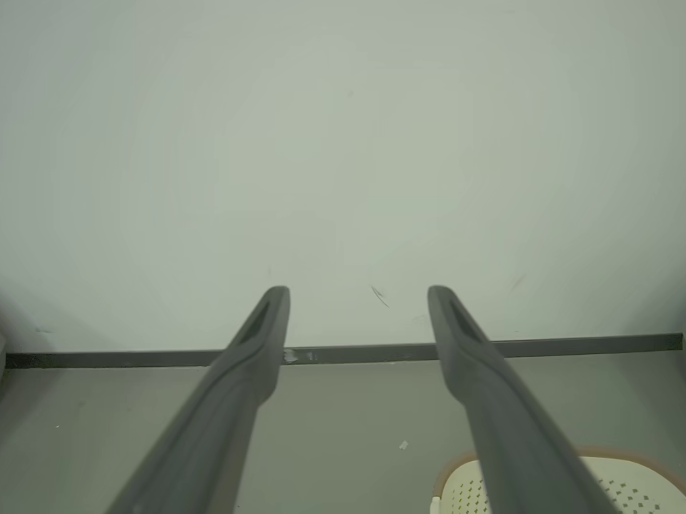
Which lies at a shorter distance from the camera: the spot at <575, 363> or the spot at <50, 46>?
spot at <50, 46>
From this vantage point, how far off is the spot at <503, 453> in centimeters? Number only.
6.2
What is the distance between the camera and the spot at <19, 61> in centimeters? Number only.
51.5
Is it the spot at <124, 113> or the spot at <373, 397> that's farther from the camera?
spot at <373, 397>
